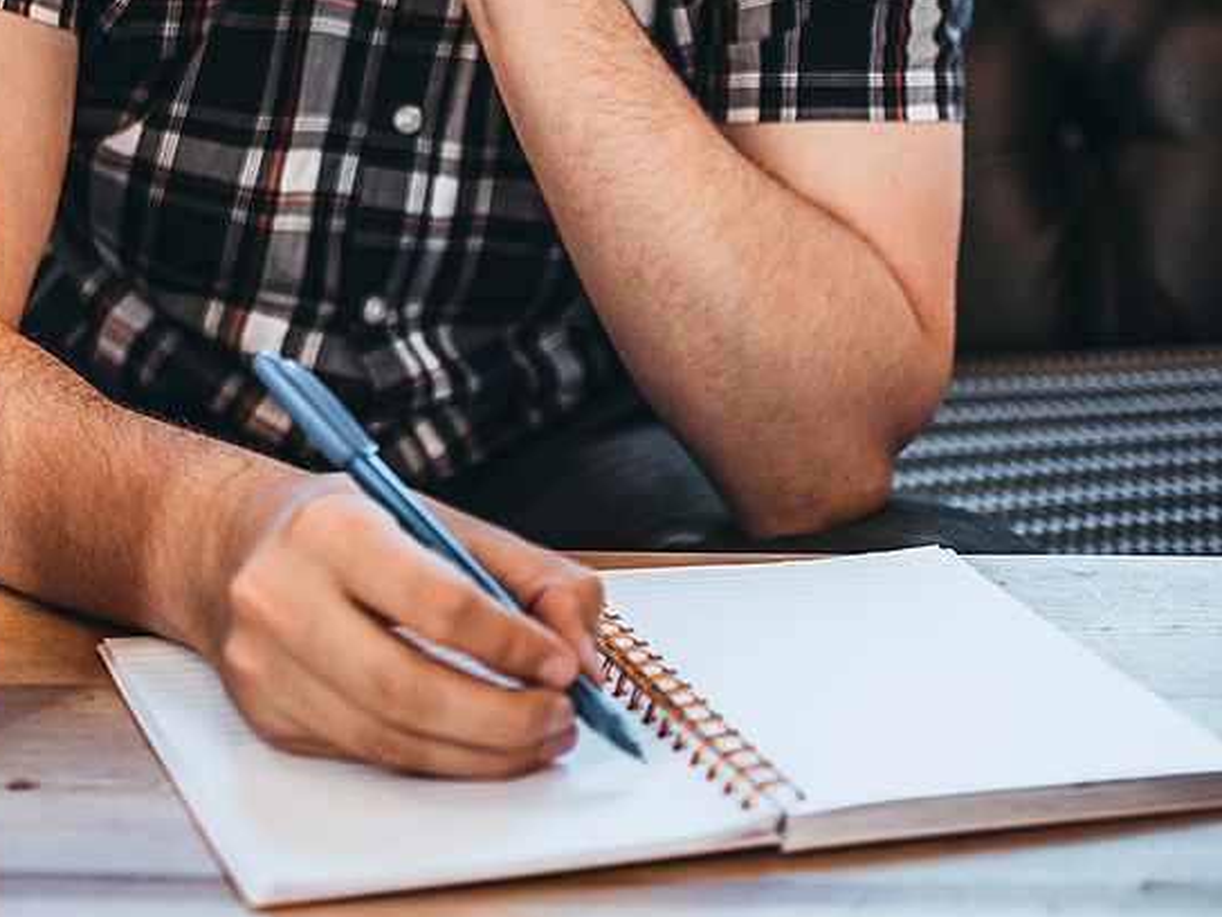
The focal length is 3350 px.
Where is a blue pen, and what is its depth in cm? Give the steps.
Location: (403, 504)
Endpoints: (259, 356), (641, 756)
Size in pixels = sqrt((641 - 259)**2 + (756 - 356)**2) = 553 px
Real size ~ 13.8 cm
Distance = focal length * real size / size in pixels = 3350 * 13.8 / 553 = 83.6 cm
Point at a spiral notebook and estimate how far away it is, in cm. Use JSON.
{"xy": [724, 738], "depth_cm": 82.3}
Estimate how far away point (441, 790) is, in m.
0.803
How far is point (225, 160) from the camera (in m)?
1.257
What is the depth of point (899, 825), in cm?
79.2
